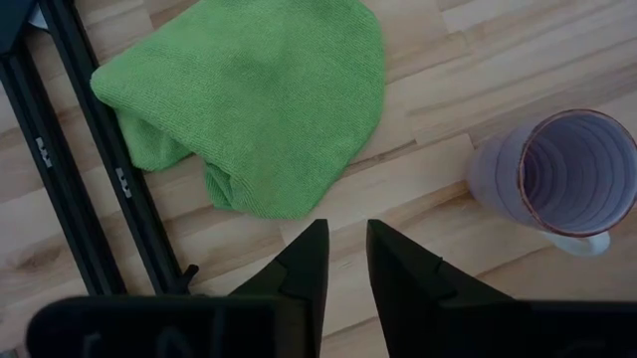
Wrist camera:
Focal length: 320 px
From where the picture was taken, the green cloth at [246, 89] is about 27.5cm away.
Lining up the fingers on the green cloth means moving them 7.4cm left and 3.6cm up.
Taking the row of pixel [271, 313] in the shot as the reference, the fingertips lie above it.
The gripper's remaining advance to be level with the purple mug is 16.7cm.
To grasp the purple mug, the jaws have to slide right.
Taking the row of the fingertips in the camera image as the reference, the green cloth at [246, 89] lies above it.
